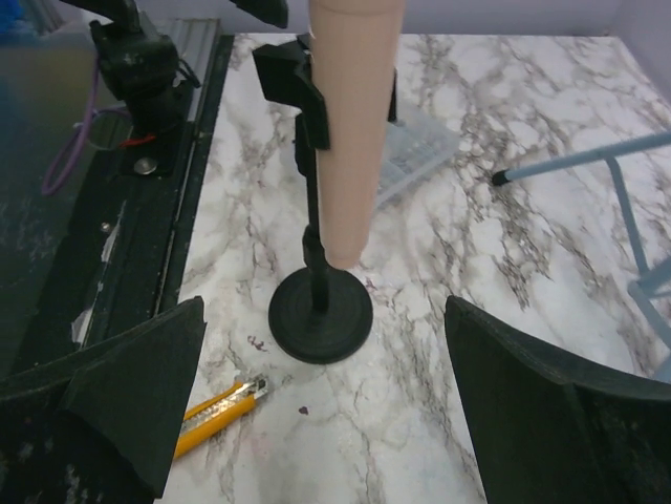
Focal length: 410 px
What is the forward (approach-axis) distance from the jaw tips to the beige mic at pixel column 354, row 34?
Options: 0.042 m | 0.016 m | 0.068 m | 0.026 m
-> 0.068 m
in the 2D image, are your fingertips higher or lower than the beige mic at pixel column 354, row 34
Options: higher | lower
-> lower
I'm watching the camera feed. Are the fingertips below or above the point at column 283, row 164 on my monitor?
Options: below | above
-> below
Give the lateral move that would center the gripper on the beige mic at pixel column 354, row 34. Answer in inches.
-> Right by 0.5 in.
